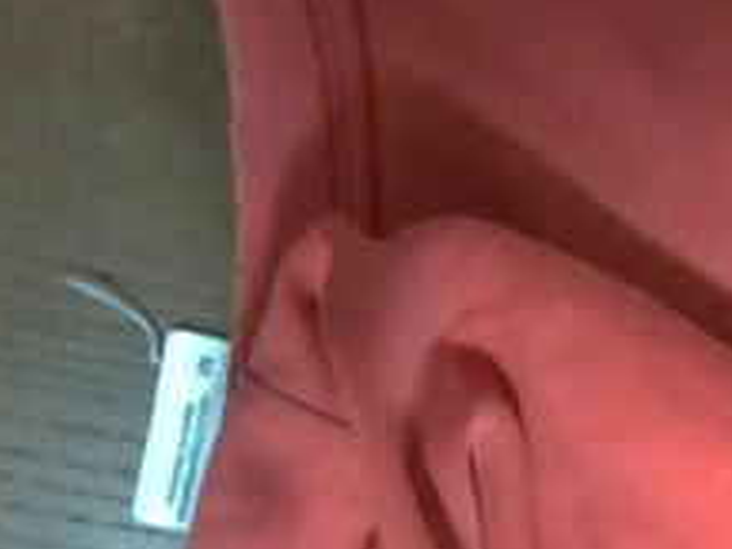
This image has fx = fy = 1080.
**What's the range from the camera to point (530, 118) in cm?**
17.3 centimeters.

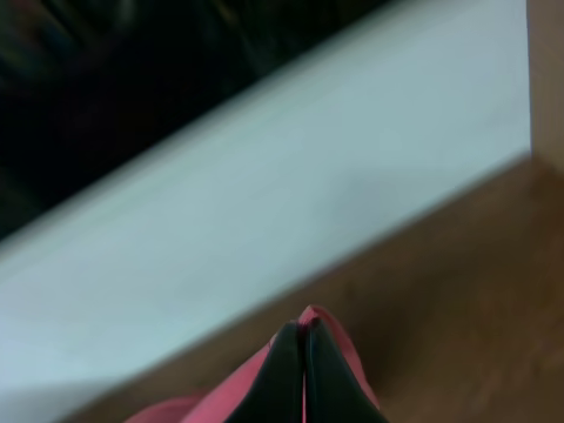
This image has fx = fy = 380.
**What's the range from the camera to point (455, 109) in cm?**
61.9 centimeters.

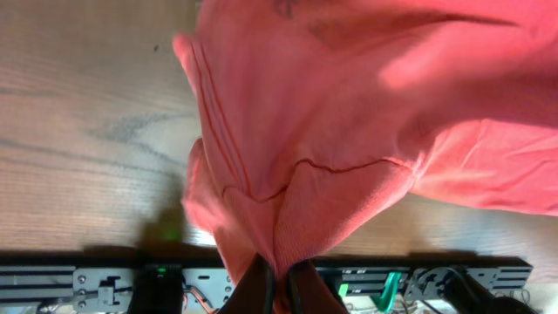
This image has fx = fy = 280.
**What's the range from the camera to point (101, 42) in cm?**
29.4 centimeters.

